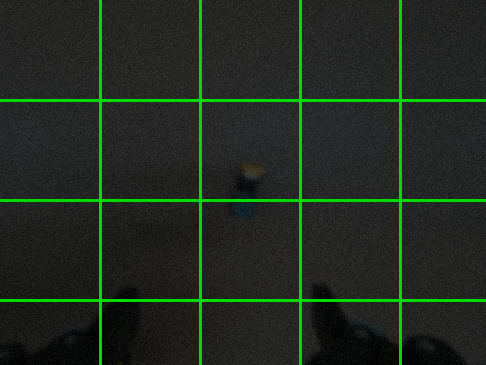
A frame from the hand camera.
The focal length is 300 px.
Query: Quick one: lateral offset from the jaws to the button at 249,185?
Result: right 0.8 inches
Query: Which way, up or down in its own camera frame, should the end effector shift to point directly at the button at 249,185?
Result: up
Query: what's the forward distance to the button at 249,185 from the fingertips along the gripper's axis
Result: 10.9 inches
